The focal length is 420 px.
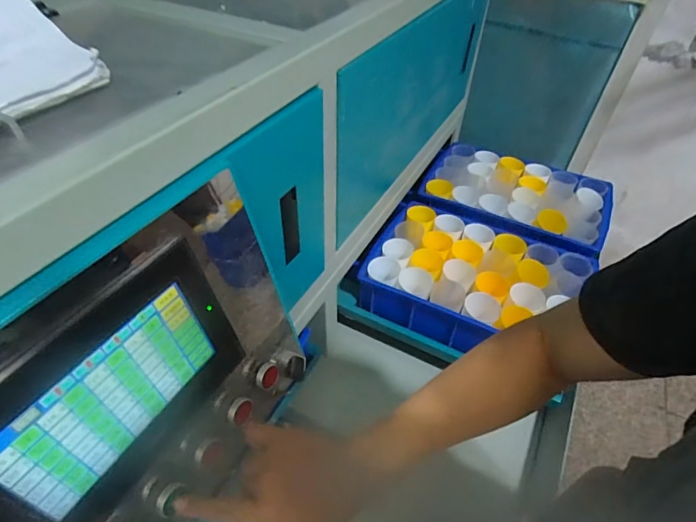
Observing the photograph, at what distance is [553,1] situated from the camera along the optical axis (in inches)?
44.95

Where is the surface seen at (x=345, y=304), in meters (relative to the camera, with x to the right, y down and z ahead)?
(-0.005, 0.088, 0.832)

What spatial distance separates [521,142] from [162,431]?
148.8 cm

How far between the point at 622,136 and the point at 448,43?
0.842m

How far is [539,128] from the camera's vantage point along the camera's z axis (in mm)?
1441

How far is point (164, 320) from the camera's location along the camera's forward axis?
1.042 ft

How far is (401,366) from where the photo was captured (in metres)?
0.827

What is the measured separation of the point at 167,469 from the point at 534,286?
64.6cm

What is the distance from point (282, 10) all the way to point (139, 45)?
12.43 inches

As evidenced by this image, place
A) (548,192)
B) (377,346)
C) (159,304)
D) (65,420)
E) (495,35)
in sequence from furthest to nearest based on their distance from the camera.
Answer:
1. (495,35)
2. (548,192)
3. (377,346)
4. (159,304)
5. (65,420)

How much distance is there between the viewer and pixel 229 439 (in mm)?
392

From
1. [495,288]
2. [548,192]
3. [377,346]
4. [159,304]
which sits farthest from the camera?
[548,192]

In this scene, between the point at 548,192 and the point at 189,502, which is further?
the point at 548,192

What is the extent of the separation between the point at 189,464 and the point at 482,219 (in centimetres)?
71.9

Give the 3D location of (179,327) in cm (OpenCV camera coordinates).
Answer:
(-13.4, 5.3, 33.0)

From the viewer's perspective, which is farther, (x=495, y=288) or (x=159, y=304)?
(x=495, y=288)

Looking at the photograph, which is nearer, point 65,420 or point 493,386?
point 65,420

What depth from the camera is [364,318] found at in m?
0.821

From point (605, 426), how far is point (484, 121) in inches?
47.36

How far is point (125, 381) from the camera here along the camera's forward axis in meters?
0.299

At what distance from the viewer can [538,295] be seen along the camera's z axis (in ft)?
2.438

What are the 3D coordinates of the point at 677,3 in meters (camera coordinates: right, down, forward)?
(0.846, -0.662, 1.067)

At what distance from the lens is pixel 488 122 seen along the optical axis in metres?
1.441
